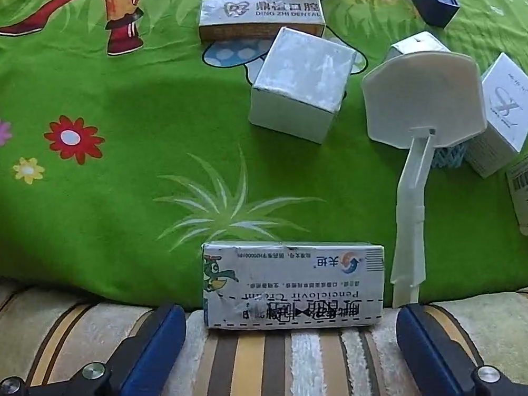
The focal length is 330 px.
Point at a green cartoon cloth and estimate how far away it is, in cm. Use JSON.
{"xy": [95, 106], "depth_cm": 15.8}
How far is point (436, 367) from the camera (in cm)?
7.8
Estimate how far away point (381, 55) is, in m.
0.19
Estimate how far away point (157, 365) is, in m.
0.09
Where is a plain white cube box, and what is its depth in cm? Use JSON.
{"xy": [300, 85], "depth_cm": 13.7}
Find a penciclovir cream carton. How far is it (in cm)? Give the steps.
Position in the image: (293, 283)
Endpoints: (203, 285), (383, 288)
Apparent size = sqrt((383 - 203)^2 + (288 - 285)^2) = 180 px
Physical size ≈ 7.1 cm
Depth = focal length * physical size / apparent size = 330 * 7.1 / 180 = 13.0 cm
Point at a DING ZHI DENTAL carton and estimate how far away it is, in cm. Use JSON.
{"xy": [261, 17], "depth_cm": 17.3}
